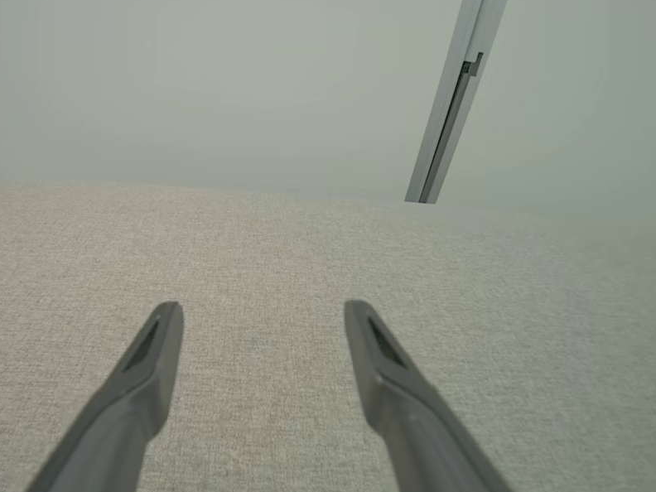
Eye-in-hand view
How far from the camera would you say point (94, 330) is in meters? Tell me briefly.

Estimated at 0.218 meters.

Find which of point (277, 470) and point (31, 346) lies farther from the camera. Tell me briefly.

Point (31, 346) sits farther back.

If you stretched a string from point (277, 470) straight to point (394, 424), how long would it be in meters? Tell me briefly.

0.122 meters or so.

In this picture, how far from the camera is point (394, 424) in meters? Tell me briefly.

Somewhere near 0.073 meters.

How far into the scene is point (267, 299), counting from the camera in meters? Tell me briefly.

I'd say 0.267 meters.

what's the real distance point (309, 358) to point (267, 299)
[meters] Tell me briefly.

It's about 0.057 meters.

